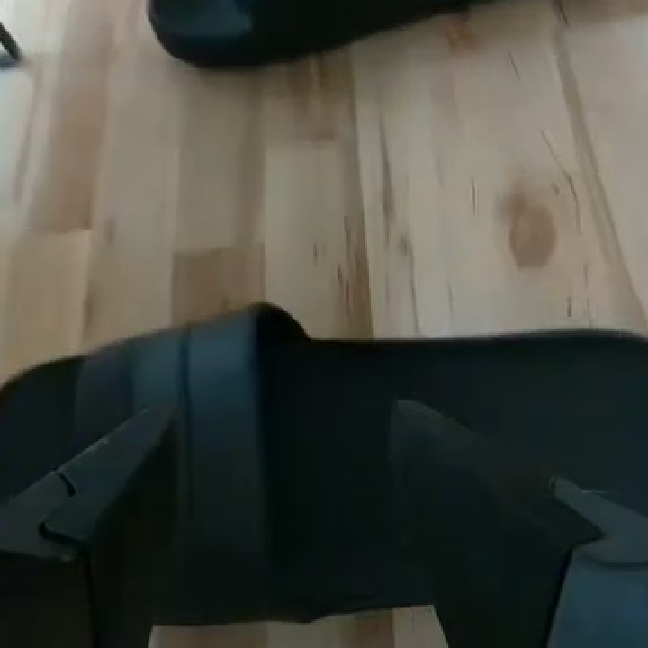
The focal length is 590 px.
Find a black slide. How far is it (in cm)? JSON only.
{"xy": [593, 402], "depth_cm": 18.9}
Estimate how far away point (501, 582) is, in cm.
7.0
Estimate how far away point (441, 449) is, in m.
0.084
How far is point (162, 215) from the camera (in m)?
0.287
